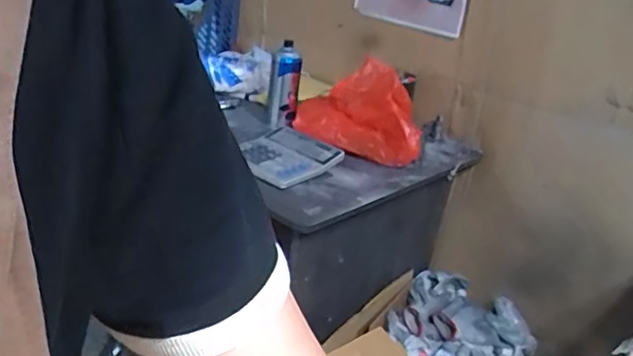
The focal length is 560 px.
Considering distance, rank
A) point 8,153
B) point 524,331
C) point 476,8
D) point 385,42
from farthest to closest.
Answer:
point 385,42 > point 476,8 > point 524,331 > point 8,153

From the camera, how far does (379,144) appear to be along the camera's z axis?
121.2 cm

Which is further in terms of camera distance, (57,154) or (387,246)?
(387,246)

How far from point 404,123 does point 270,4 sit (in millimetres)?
819

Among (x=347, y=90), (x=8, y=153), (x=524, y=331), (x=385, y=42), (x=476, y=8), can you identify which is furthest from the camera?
(x=385, y=42)

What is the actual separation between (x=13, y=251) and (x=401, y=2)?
1.44 metres

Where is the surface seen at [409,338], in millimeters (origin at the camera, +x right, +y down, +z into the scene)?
(213, 368, 1288)

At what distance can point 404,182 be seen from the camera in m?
1.14

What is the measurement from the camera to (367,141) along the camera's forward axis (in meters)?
1.23

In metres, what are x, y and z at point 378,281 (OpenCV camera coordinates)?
(0.141, 0.238, 1.287)

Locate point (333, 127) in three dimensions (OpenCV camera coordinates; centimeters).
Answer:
(3.7, -11.1, 123.3)

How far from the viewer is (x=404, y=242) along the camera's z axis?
1.32 m

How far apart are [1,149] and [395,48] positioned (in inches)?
58.23

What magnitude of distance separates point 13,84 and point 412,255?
1251 mm

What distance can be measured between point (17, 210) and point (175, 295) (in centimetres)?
7.3

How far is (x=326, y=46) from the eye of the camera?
1.65 m

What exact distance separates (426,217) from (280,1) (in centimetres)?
85.6

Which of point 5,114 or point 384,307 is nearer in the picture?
point 5,114

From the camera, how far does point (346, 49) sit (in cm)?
161.0

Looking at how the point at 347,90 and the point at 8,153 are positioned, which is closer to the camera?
the point at 8,153

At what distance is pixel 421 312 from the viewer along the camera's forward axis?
1.34m

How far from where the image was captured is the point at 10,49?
186 millimetres

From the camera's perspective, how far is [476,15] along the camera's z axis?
142.7 centimetres
